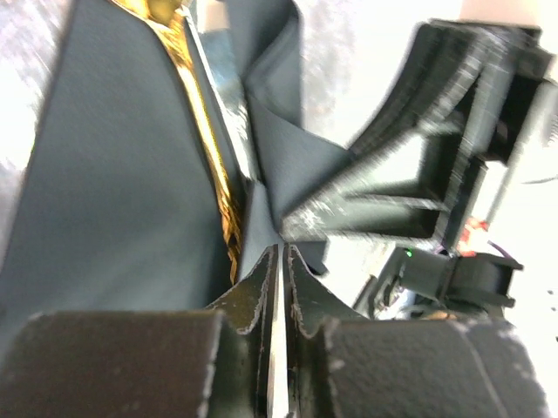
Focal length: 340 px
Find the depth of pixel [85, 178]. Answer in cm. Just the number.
10.5
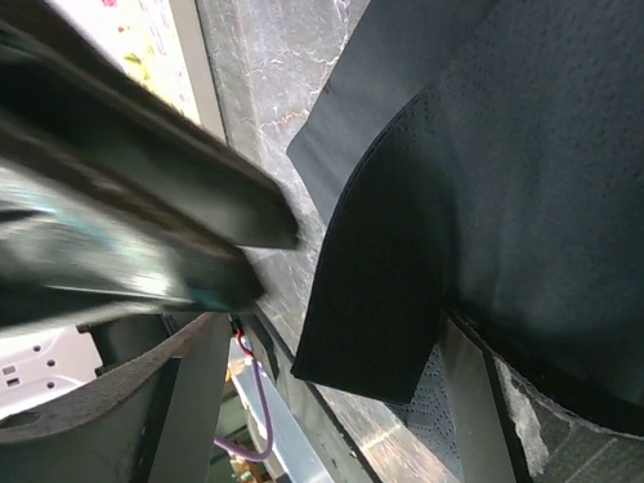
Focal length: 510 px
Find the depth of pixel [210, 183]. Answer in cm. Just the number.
9.8
